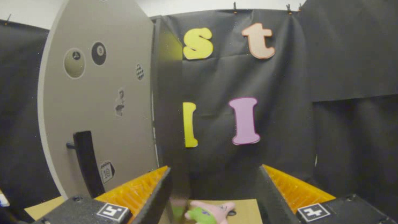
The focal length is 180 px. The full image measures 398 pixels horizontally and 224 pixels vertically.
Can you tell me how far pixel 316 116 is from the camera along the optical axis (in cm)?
72.8

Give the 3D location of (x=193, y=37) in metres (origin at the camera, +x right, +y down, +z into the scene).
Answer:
(-0.034, -0.463, 0.884)

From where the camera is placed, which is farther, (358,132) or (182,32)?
(182,32)

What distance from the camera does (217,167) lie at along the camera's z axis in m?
0.87

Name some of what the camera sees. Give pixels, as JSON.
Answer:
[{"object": "black vertical bar handle", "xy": [86, 162]}]

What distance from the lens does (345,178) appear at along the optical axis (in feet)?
1.62

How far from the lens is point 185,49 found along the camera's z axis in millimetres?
896

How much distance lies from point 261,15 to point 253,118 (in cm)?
65.4

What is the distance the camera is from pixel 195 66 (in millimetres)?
891

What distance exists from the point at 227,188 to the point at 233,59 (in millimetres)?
784

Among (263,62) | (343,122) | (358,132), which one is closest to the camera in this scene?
(358,132)

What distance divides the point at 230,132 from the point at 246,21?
0.69 m

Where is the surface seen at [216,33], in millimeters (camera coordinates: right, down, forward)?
(88, -484, 860)

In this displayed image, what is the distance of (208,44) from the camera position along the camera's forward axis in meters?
0.87

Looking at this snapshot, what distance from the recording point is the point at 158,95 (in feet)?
1.55

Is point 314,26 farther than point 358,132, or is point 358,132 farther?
point 314,26

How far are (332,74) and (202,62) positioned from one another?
639mm

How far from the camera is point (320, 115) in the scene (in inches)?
27.68
